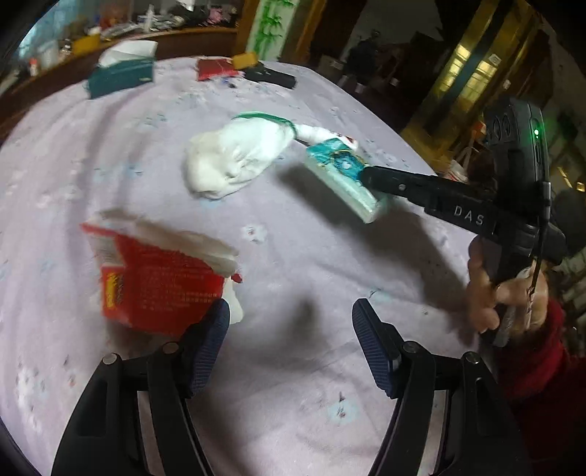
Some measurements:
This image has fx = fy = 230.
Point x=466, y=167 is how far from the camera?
1.696 meters
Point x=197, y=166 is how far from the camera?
0.159 meters
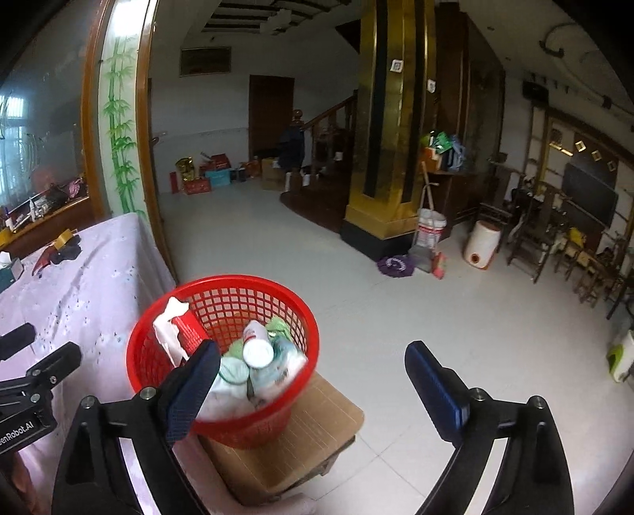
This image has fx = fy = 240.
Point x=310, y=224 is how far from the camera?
2.456 meters
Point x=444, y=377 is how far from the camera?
0.074 meters
